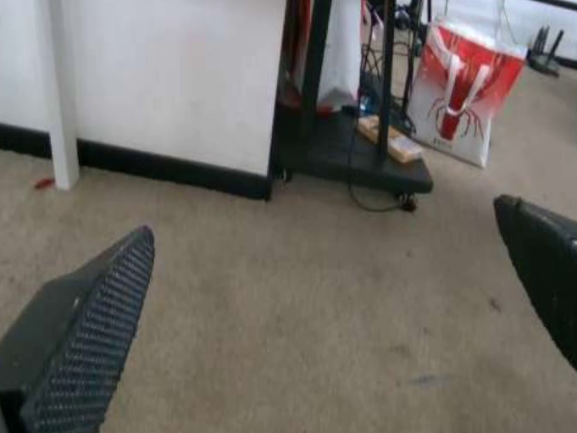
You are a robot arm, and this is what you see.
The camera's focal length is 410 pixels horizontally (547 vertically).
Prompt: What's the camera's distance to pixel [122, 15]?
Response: 78.6 centimetres

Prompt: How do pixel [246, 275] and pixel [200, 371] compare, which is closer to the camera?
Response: pixel [200, 371]

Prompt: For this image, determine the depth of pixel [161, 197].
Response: 88.0 centimetres

